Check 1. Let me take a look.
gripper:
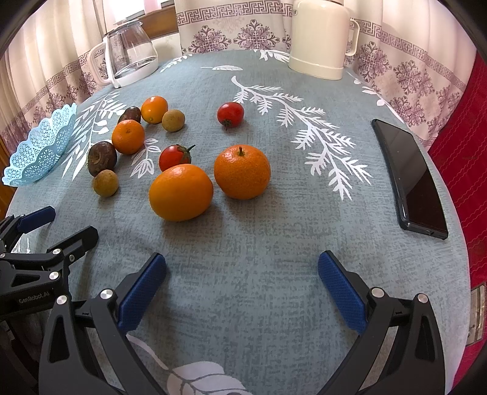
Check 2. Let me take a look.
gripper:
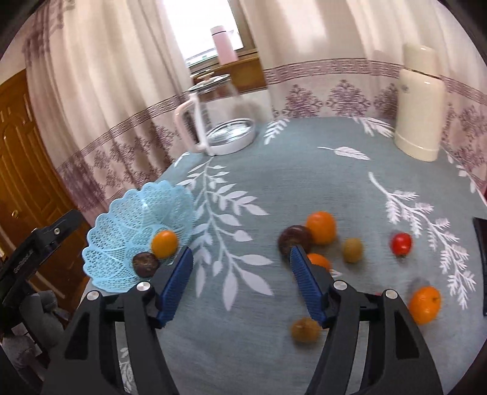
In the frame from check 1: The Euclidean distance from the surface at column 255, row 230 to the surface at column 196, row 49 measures 0.62m.
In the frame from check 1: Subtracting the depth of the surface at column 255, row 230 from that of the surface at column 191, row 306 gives -0.03m.
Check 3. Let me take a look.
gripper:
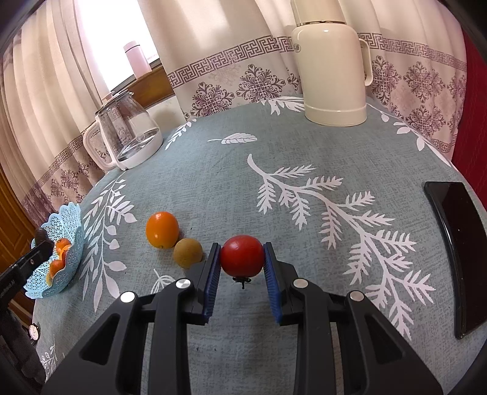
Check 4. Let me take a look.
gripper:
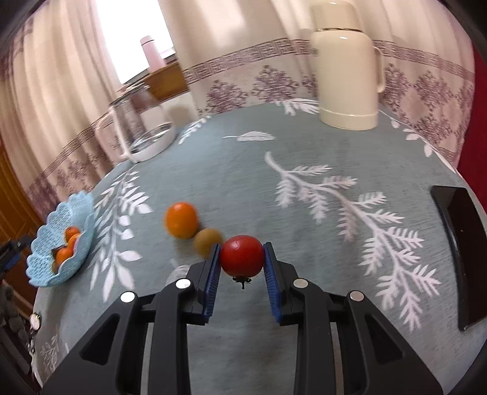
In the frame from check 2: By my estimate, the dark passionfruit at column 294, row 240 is 0.20m from the camera.
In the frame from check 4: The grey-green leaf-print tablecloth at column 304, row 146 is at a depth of 0.26m.
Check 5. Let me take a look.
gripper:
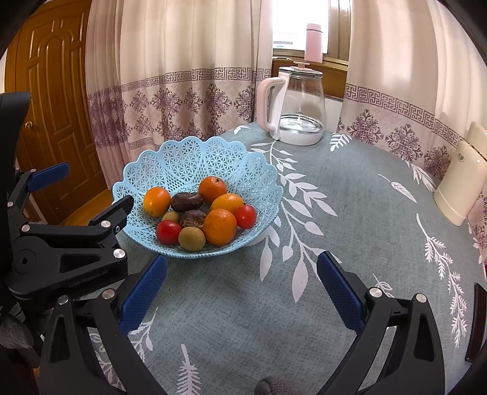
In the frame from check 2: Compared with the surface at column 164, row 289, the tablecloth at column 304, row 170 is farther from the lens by 0.25m.
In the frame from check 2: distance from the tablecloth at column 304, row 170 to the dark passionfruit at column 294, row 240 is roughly 0.17m
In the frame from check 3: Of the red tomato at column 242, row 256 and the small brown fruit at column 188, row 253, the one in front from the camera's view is the red tomato.
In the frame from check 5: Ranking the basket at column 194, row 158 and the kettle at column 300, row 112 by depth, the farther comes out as the kettle.
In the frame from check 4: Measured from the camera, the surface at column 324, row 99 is 0.28m away.
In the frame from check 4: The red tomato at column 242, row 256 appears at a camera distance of 0.10m.
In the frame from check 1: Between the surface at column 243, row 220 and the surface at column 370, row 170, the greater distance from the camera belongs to the surface at column 370, row 170.
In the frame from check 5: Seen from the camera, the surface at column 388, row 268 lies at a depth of 0.18m.
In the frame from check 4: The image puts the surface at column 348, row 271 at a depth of 0.12m.
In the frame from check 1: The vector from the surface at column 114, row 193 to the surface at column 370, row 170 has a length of 0.25m.
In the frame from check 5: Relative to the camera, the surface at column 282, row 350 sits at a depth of 0.13m.
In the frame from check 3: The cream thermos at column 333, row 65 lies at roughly 0.21m from the camera.
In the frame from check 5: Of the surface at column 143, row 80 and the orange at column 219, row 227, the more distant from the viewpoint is the surface at column 143, row 80.
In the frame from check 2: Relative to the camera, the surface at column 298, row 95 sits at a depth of 0.50m.
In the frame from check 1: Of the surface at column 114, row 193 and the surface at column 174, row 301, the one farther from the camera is the surface at column 114, row 193.
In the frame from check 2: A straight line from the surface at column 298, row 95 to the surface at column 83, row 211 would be 1.69m long.
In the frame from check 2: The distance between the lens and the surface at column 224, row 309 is 0.18m.
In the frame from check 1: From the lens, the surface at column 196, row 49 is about 0.45m away.
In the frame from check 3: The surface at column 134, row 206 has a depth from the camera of 0.27m.
